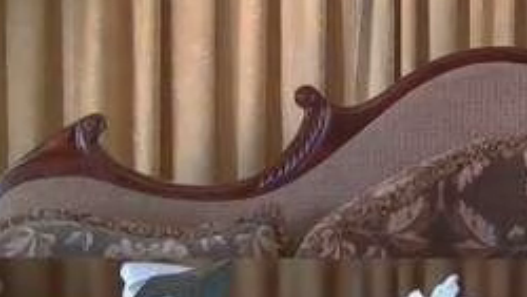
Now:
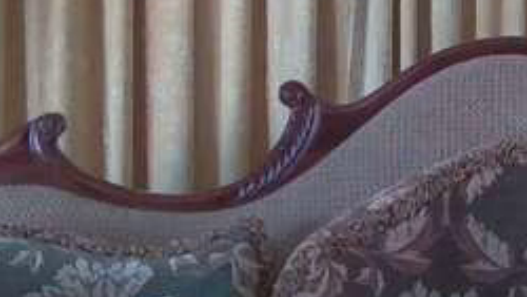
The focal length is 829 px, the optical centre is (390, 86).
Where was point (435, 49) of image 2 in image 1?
[432, 57]
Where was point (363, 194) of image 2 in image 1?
[369, 184]
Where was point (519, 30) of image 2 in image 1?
[508, 40]
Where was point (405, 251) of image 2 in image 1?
[406, 232]
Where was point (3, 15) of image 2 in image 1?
[43, 27]
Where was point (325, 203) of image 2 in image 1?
[336, 192]
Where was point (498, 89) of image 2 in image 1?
[487, 92]
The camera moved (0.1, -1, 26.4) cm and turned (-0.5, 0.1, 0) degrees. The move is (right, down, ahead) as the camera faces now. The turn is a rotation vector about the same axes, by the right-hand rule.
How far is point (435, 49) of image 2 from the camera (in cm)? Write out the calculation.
Same point in image 1: (432, 57)
Lens distortion: small
Without the rotation = (432, 57) rotated by (0.5, -0.1, 0) degrees = (431, 50)
Disparity in x = 431 − 435 = -4 px, too small to triangulate
Depth by eye ≈ 246.3 cm
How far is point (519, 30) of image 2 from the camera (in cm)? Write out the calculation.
Same point in image 1: (508, 40)
Lens distortion: small
Without the rotation = (508, 40) rotated by (0.5, -0.1, 0) degrees = (507, 33)
Disparity in x = 507 − 519 = -12 px
Pixels from centre = 507 − 390 = 117 px
Depth = (focal length × move right − pixels from centre × move ahead) ÷ disparity = (829 × 0.1 − 117 × 26.4) ÷ (-12) = (82.9 − 3088.8) ÷ (-12) = -3005.9 ÷ (-12) = 250.5 cm
